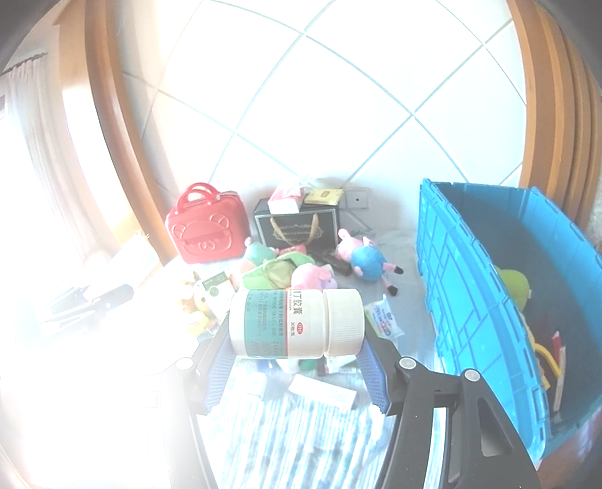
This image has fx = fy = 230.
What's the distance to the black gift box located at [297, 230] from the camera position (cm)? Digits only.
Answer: 74.5
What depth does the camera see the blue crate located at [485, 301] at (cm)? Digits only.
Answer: 21.4
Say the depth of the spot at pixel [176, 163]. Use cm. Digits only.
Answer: 82.7
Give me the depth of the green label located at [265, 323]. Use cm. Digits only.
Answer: 9.4
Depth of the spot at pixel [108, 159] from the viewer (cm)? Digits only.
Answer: 67.8
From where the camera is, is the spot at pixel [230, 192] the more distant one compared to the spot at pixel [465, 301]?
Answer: yes
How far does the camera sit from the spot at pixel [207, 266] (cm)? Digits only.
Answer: 85.8
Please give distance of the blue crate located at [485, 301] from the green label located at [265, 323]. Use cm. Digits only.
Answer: 27.8
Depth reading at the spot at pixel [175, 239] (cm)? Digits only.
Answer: 77.8
